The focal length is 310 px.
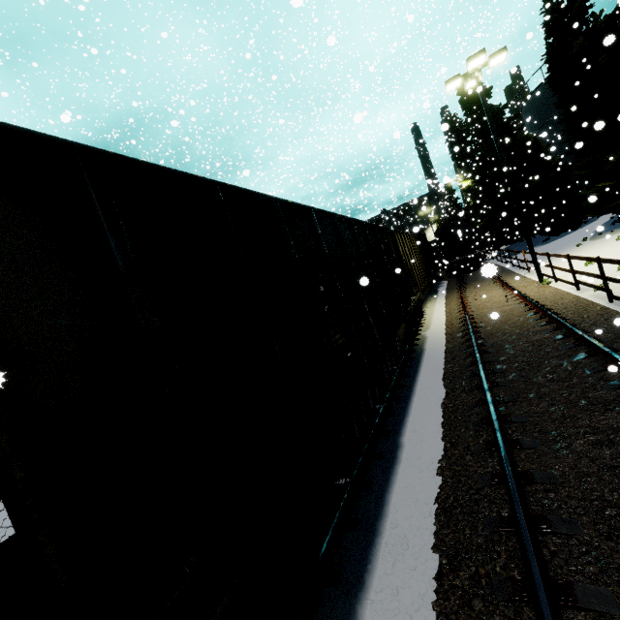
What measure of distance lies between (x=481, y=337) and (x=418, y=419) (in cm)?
464

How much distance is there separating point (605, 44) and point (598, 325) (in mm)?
5927

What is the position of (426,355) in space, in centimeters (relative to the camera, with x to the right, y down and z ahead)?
(365, 141, 970)

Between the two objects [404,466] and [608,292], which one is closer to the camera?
[404,466]

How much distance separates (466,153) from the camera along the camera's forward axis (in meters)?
33.5

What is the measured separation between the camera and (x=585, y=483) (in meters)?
3.44

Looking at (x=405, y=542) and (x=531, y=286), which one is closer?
(x=405, y=542)

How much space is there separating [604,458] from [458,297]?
14619 mm

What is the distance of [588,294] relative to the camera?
33.9 ft

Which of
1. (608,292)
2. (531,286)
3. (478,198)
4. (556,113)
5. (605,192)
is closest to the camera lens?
(608,292)

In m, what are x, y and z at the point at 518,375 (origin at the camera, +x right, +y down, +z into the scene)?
(4.27, 1.34, 6.35)

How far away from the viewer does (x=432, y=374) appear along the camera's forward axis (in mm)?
8117

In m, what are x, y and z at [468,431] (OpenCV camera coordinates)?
(2.62, 2.01, 5.13)

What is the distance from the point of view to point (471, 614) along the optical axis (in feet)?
8.68

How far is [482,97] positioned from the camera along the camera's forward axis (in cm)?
1358

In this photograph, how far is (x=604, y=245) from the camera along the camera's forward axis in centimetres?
1502

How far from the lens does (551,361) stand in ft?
21.1

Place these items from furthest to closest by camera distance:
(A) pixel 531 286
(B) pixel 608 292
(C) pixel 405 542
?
(A) pixel 531 286 → (B) pixel 608 292 → (C) pixel 405 542

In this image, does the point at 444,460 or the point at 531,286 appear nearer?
the point at 444,460

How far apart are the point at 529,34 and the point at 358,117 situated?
9.23 m

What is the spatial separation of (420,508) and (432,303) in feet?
52.1

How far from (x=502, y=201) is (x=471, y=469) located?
1218 inches

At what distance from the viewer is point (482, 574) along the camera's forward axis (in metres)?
2.90
